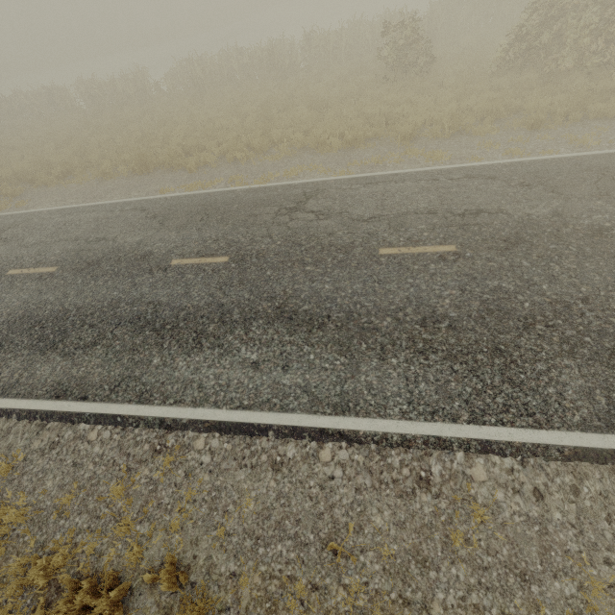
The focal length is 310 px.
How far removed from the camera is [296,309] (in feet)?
19.4

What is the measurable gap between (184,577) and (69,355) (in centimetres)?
476

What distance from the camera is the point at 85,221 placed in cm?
995

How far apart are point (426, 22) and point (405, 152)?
13.3 metres

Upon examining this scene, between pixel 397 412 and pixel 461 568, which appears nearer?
pixel 461 568

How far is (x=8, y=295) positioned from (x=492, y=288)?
11185mm

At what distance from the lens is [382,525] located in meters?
3.76

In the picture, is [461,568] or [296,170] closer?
[461,568]

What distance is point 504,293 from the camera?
17.5 feet

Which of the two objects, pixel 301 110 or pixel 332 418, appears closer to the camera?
pixel 332 418

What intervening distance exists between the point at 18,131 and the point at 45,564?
25.6 meters

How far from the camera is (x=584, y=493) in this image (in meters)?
3.61

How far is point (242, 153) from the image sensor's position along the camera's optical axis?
10.9 meters

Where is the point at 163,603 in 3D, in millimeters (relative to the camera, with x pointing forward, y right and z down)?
(3633, -1697, 3502)

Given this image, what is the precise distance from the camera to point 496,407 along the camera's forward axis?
424 cm

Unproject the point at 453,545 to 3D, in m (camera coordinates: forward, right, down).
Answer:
(3.52, 1.66, 2.72)

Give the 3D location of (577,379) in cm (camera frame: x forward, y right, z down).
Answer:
(427, 375, 99)

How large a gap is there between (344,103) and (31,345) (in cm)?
1436

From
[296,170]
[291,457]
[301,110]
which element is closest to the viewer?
[291,457]

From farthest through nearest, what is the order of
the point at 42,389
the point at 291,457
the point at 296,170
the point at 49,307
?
the point at 296,170 → the point at 49,307 → the point at 42,389 → the point at 291,457
